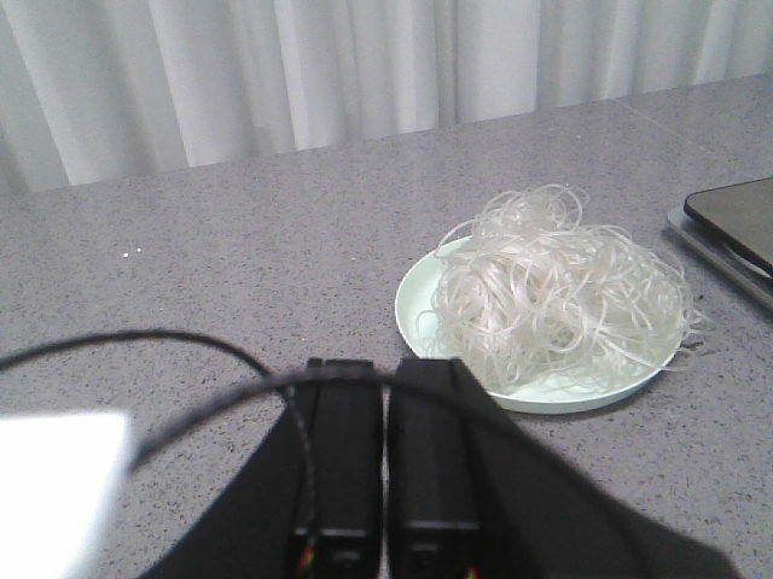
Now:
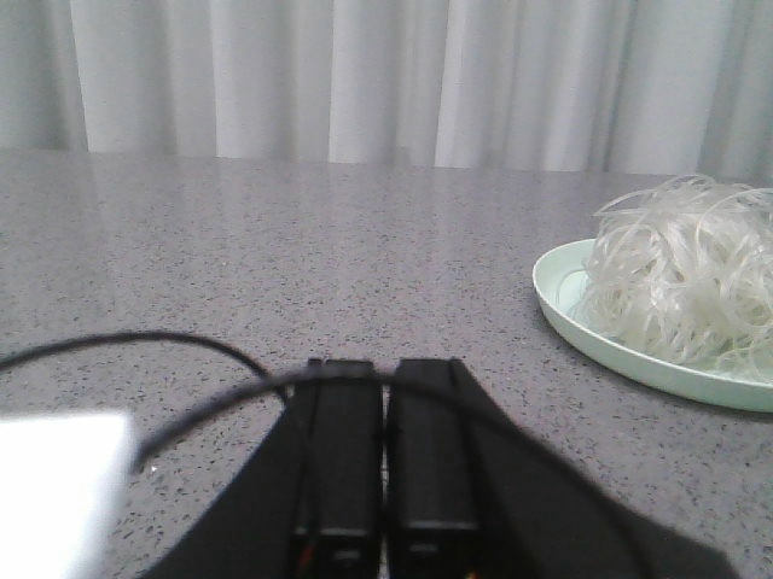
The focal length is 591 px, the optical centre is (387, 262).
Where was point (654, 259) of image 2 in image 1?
[482, 306]
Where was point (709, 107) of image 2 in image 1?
[537, 47]
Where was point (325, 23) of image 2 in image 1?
[147, 30]
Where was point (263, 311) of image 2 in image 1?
[166, 406]
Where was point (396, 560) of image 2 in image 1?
on the gripper
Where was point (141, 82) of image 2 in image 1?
out of view
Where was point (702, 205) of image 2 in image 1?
[516, 239]
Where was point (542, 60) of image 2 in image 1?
[377, 28]
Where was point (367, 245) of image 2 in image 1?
[248, 288]
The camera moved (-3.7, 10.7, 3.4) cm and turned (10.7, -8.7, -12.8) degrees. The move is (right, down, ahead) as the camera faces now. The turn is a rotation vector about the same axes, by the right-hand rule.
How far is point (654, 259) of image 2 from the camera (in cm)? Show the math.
Match in image 1: (482, 306)
Lens distortion: small
Without the rotation = (482, 306) rotated by (-10.7, 8.7, 12.8) degrees = (556, 455)
Shift in y = 455 - 259 = 196 px
Pixels from centre = 455 - 262 = 193 px
Depth = (focal length * move down - pixels from centre * move ahead) / shift = (591 * 10.7 - 193 * 3.4) / 196 = (6323.7 - 656.2) / 196 = 5667.5 / 196 = 28.9 cm
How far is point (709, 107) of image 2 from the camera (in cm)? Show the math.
Match in image 1: (537, 47)
Lens distortion: small
Without the rotation = (537, 47) rotated by (-10.7, 8.7, 12.8) degrees = (661, 205)
Shift in y = 205 - 107 = 98 px
Pixels from centre = 205 - 262 = -57 px
Depth = (focal length * move down - pixels from centre * move ahead) / shift = (591 * 10.7 - (-57) * 3.4) / 98 = (6323.7 - (-193.8)) / 98 = 6517.5 / 98 = 66.5 cm
